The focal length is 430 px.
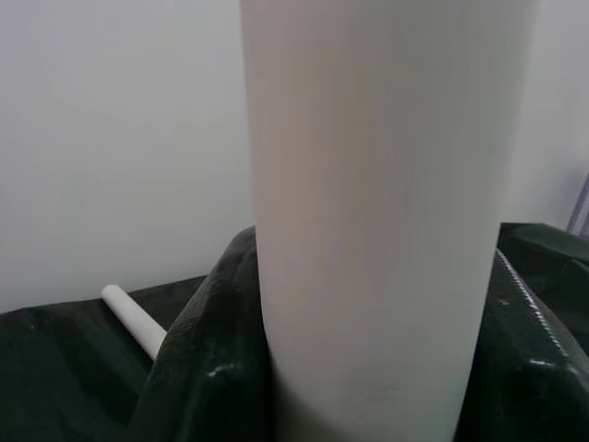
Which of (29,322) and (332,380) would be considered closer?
(332,380)

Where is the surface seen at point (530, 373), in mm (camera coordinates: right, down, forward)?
(30, 19, 52)

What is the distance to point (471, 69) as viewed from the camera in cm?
5.0

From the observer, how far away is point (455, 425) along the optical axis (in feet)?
0.203

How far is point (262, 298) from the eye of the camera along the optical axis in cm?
6.2

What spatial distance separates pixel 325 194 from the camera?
5.1 centimetres

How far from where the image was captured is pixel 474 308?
0.183 feet

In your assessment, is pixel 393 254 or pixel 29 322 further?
pixel 29 322

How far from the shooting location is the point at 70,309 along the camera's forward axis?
0.550 meters

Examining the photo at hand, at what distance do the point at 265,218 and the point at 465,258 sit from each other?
0.026 m

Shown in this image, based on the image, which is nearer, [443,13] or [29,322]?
[443,13]

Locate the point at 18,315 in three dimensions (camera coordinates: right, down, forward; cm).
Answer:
(-32.9, 11.3, 52.6)

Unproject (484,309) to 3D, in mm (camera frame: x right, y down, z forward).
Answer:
(27, 13, 60)

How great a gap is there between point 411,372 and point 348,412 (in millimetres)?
10

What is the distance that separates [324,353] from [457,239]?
0.022 metres

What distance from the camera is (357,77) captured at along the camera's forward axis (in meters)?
0.050

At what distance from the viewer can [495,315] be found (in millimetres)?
59

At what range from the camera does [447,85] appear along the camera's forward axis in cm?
5.0

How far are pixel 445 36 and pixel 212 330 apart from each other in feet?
0.154

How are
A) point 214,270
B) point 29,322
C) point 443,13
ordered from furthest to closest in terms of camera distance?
point 29,322, point 214,270, point 443,13

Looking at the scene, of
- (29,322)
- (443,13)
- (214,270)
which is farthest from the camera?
(29,322)

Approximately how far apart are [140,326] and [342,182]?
0.516m
